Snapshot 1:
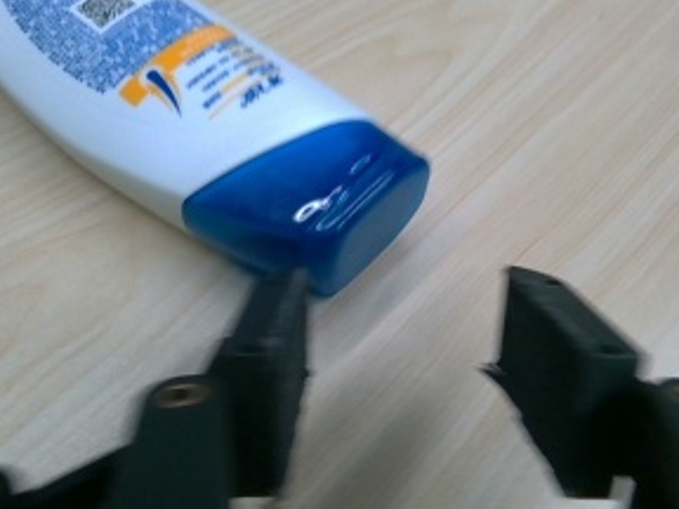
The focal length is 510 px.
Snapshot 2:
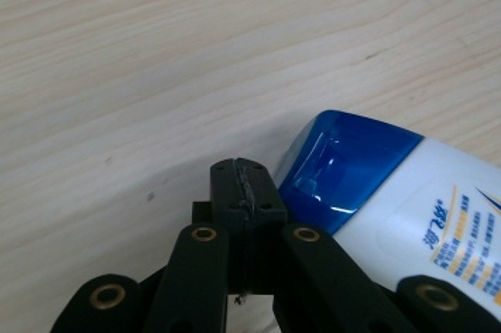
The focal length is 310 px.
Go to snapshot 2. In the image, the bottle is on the right.
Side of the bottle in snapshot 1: left.
